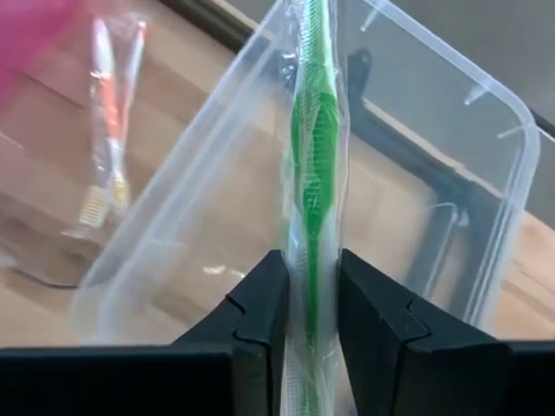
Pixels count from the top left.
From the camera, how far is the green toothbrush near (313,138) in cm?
10.4
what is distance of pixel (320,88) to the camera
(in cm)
10.7
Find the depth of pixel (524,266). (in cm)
40.4
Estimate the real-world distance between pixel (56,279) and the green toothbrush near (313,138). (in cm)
26.3
